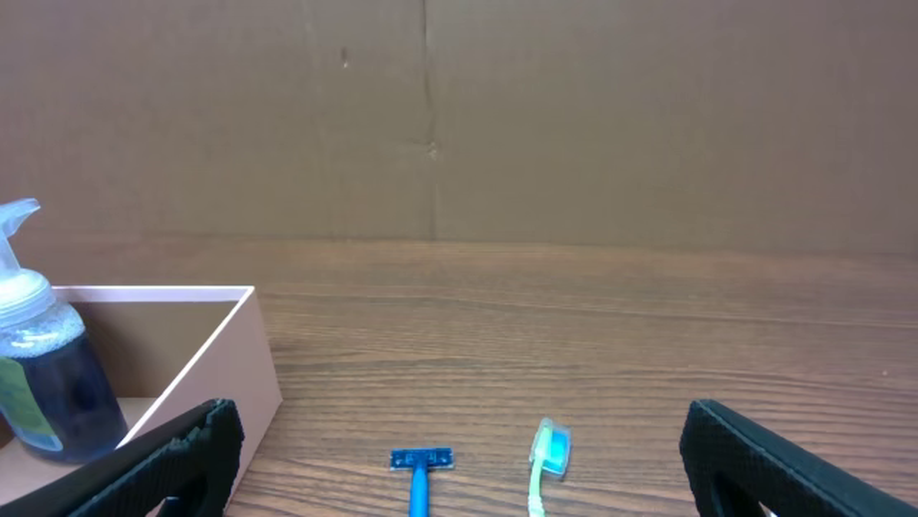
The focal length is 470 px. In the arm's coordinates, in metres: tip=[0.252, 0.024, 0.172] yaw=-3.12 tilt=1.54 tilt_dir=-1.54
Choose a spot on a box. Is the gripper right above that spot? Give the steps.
Box: pixel (180, 342)
Spot straight below the gripper: below the image
Error right in the image ≈ -0.207 m
Error up in the image ≈ 0.205 m
Image right, in the arm's axes = (cos(yaw), sin(yaw)) = (cos(-3.12), sin(-3.12)) = (-1.000, -0.022)
Image up, in the arm's axes = (-sin(yaw), cos(yaw)) = (0.022, -1.000)
Move = error right × image right + error up × image up = -0.207 × (-1.000, -0.022) + 0.205 × (0.022, -1.000) = (0.212, -0.200) m
Goal = tip + move = (0.252, 0.024) + (0.212, -0.200) = (0.464, -0.176) m
Length of the move = √(0.212² + (-0.200)²) = 0.291 m
Lined up (within 0.02 m)? 0.291 ≥ 0.02, so no
